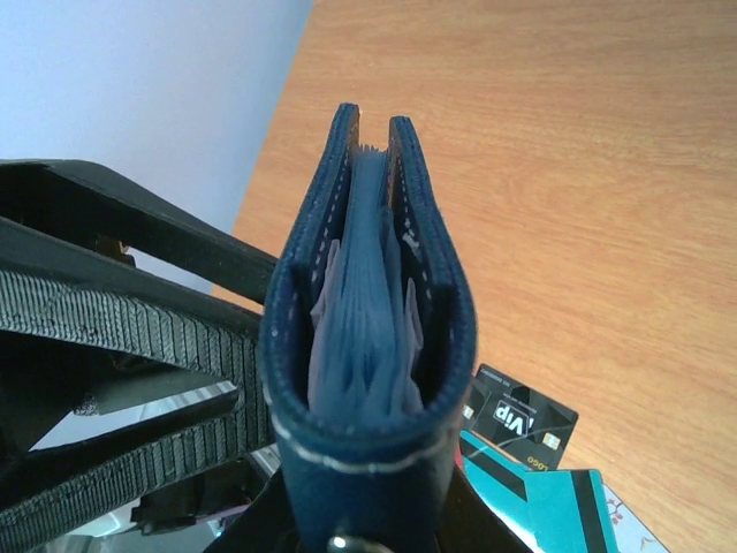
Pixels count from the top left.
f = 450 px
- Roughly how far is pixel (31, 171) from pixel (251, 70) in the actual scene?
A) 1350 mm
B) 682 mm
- B
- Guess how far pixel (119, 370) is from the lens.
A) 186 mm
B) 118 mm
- B
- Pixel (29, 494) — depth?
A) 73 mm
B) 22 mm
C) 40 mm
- A
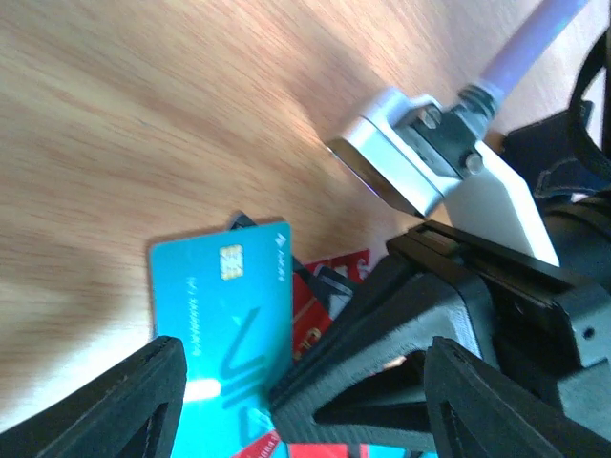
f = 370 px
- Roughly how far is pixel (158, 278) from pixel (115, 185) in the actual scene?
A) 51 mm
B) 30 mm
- B
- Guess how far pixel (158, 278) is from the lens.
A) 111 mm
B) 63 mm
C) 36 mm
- A
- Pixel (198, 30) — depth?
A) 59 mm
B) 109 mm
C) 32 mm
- B
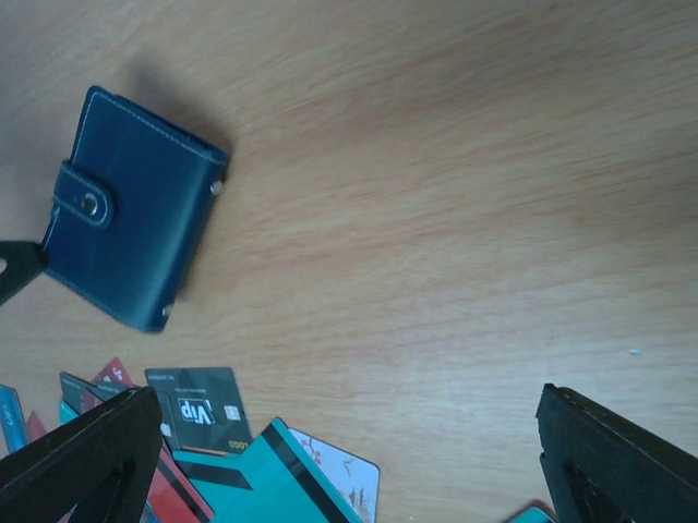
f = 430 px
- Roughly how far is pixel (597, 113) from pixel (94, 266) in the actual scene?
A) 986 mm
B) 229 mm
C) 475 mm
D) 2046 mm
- B
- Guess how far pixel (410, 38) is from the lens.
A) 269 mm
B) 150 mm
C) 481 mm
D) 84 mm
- B
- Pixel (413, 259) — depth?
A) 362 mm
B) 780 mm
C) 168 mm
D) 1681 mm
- C
